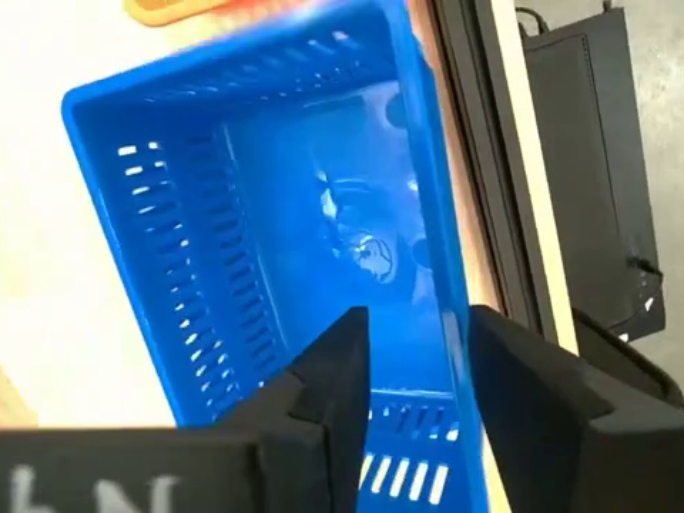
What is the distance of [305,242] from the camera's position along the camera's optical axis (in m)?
0.188

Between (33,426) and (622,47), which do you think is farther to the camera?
(622,47)

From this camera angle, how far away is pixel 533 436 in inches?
2.76

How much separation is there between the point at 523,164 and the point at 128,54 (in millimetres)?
173

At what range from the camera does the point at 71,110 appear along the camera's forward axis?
0.438 feet

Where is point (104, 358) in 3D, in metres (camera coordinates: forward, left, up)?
(0.233, 0.116, -0.050)

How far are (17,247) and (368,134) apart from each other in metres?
0.171

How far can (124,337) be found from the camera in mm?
231

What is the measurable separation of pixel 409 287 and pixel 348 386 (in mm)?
103

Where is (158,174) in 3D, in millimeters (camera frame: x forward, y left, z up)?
(158, 61, 27)

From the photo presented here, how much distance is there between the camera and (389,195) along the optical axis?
168 mm

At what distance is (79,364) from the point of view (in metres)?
0.234

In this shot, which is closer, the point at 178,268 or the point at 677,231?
the point at 178,268

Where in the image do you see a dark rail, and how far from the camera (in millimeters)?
(499, 171), 198 millimeters

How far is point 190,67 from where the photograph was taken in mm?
120

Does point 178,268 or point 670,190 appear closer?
point 178,268

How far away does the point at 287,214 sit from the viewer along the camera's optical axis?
18.7 cm

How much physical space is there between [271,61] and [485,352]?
0.091 m
